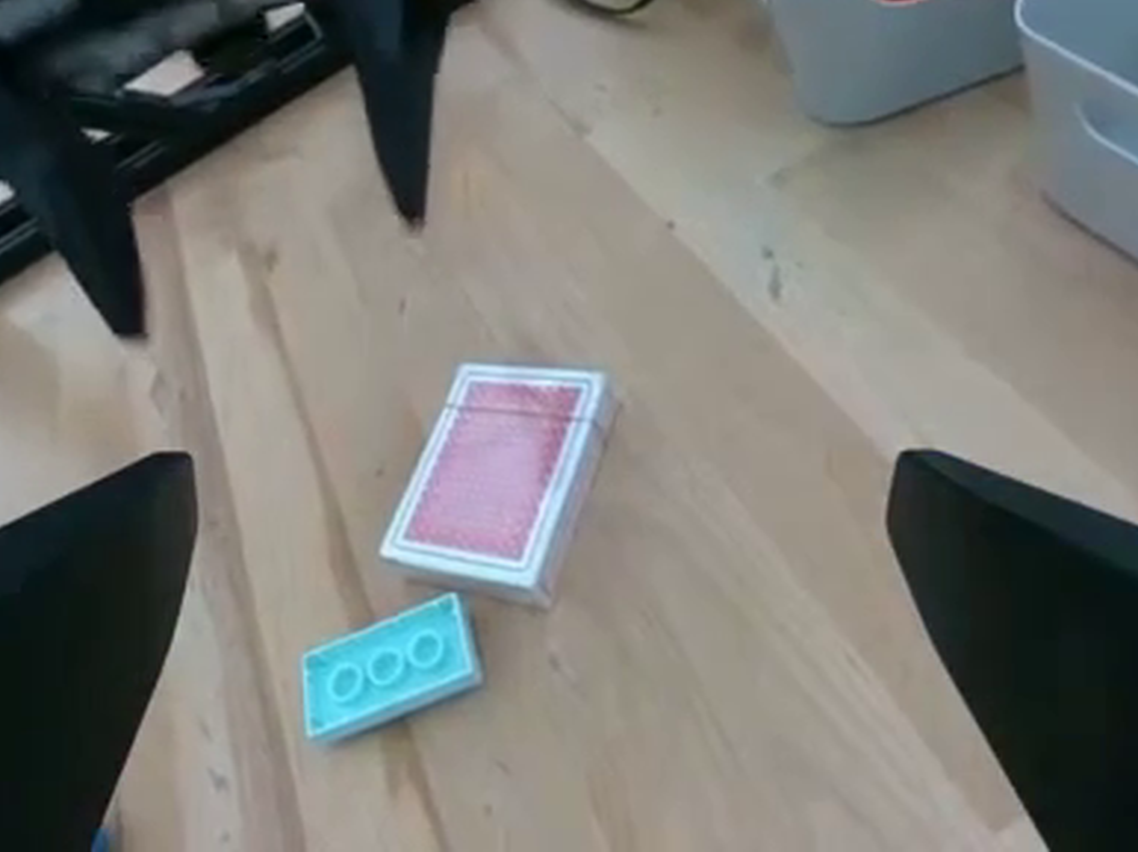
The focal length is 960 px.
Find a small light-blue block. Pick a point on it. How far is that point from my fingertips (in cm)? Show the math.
Where the fingertips would meet: pixel (541, 492), depth ≈ 10.9 cm
Small light-blue block: pixel (390, 664), depth ≈ 34.0 cm
Ahead = object depth - fingertip depth = 34.0 - 10.9 = 23.1 cm
Right of the fingertips ≈ -3.1 cm
Down from the fingertips ≈ 10.1 cm
Distance = √(ahead² + right² + down²) = √(23.1² + (-3.1)² + 10.1²) = 25.4 cm
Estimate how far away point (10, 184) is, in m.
0.249
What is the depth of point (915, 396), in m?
0.329
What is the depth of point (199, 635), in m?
0.396
